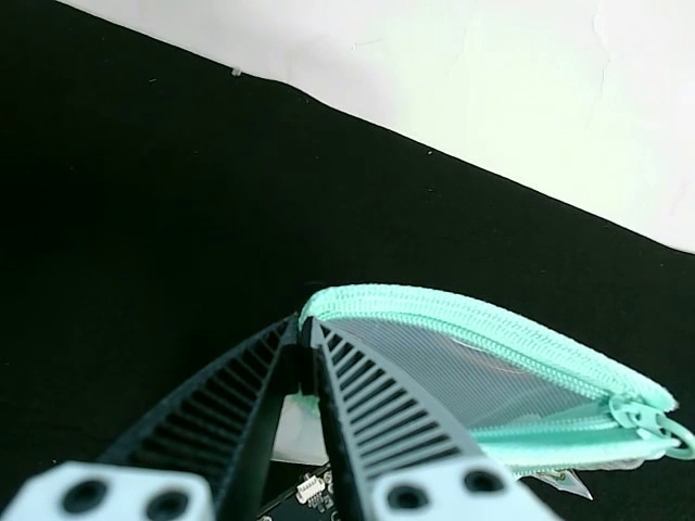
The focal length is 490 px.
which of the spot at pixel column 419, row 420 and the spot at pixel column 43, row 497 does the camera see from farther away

the spot at pixel column 419, row 420

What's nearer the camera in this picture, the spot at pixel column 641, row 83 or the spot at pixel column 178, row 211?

the spot at pixel column 178, row 211

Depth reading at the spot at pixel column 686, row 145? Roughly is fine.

27 cm

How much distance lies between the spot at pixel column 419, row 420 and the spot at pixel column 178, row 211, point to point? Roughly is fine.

18 cm

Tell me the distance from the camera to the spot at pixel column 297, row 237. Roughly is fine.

24 cm

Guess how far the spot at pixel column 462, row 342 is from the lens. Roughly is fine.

16 cm

